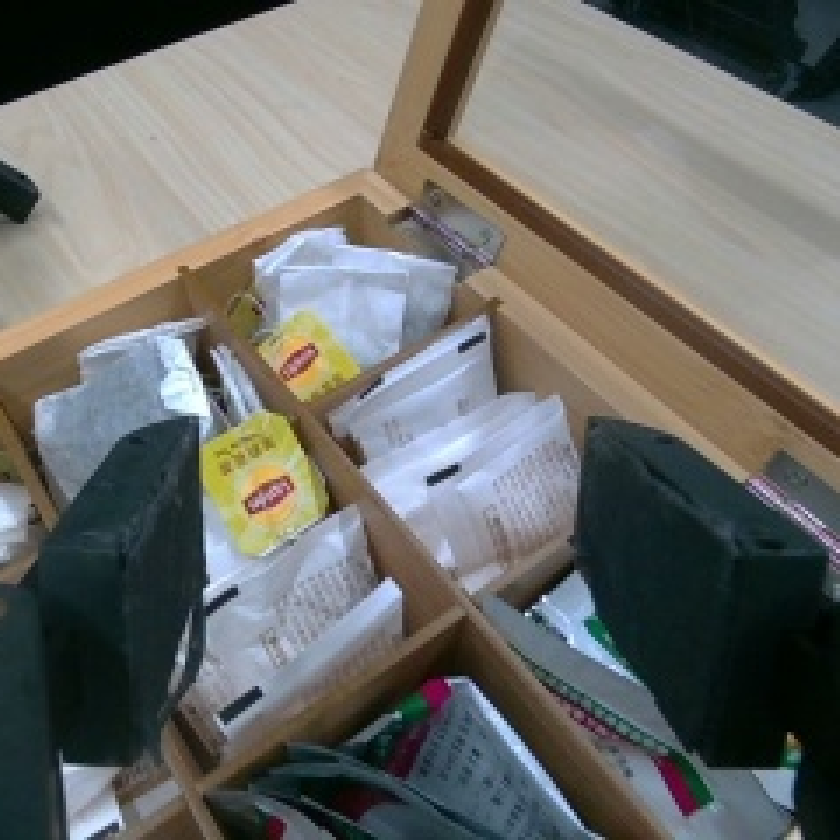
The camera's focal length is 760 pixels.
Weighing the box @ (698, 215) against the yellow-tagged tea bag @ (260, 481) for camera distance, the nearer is the yellow-tagged tea bag.
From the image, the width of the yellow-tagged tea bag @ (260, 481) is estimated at 26 millimeters.
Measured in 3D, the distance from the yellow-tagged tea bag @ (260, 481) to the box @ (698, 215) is 278 millimeters.
